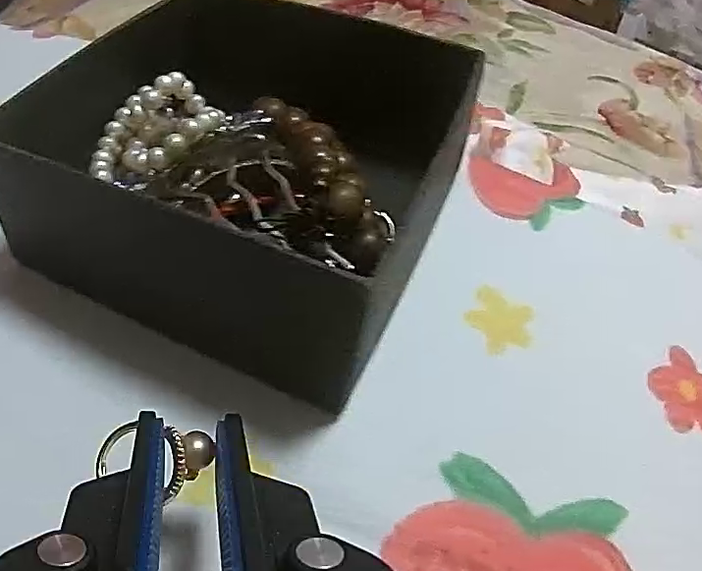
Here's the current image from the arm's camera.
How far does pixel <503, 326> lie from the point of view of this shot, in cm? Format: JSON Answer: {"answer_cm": 19.9}
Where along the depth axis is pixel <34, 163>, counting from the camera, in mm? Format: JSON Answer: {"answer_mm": 144}
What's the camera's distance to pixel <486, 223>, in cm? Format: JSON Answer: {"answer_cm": 23.1}
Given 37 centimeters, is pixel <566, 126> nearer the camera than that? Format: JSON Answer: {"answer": false}
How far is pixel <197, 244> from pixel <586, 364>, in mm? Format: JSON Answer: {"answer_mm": 134}
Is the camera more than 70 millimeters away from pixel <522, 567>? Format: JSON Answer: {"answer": true}
